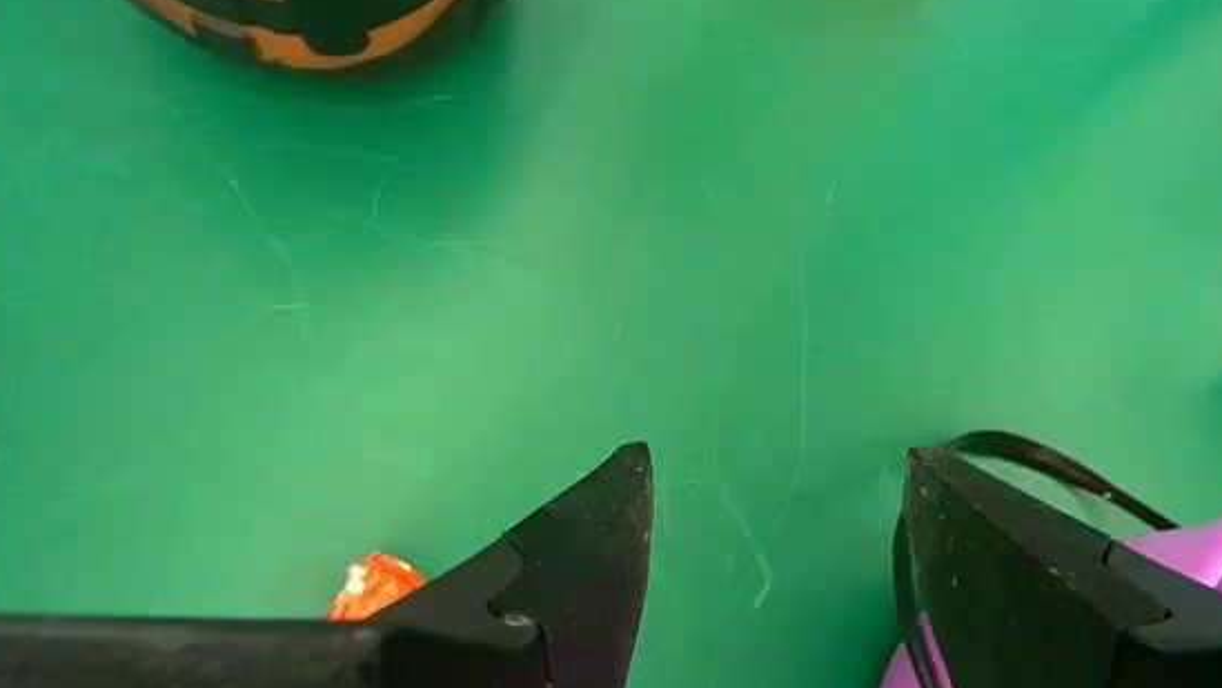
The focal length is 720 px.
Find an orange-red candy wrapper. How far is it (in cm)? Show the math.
Position in the image: (383, 580)
Endpoints: (332, 606), (408, 564)
Apparent span = √((408 − 332)² + (606 − 564)²) = 87 px
Real span ≈ 2.7 cm
Distance = focal length × real span ÷ apparent span = 720 × 2.7 ÷ 87 = 22.3 cm
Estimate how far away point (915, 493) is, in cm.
10.0
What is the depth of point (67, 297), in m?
0.229
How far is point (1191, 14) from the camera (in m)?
0.459
